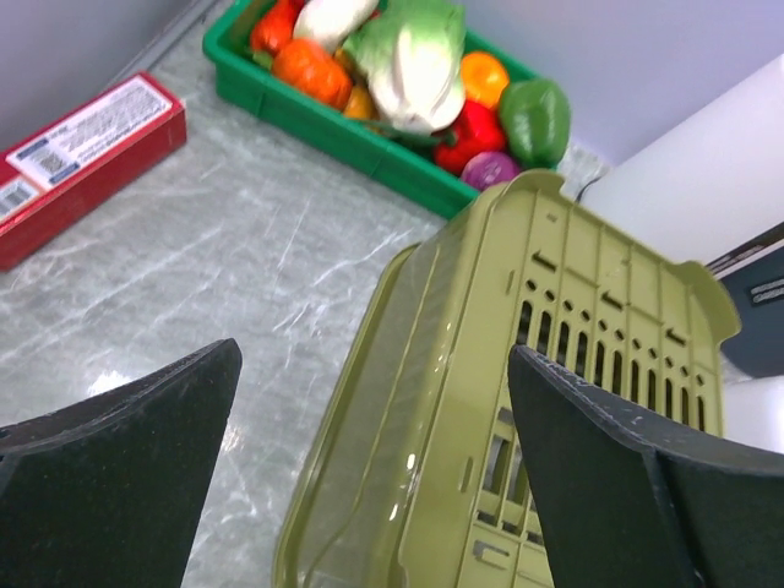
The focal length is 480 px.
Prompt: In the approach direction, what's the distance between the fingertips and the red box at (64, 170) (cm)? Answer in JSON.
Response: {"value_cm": 20.6}

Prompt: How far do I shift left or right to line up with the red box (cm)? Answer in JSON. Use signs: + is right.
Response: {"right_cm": -23.4}

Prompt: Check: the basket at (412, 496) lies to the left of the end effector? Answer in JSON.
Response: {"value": false}

